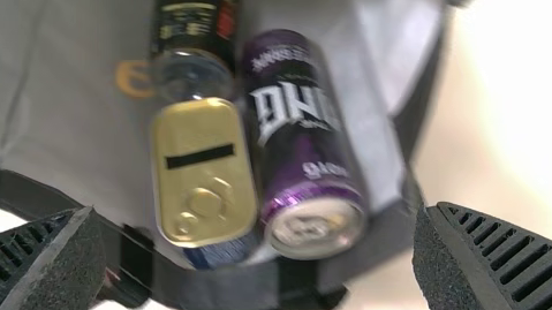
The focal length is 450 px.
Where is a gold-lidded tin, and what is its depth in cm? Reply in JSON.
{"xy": [204, 182], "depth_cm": 26.6}
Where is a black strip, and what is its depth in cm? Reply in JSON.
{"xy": [173, 163], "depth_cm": 27.2}
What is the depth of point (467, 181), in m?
0.309
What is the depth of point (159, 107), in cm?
32.7
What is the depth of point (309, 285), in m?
0.262
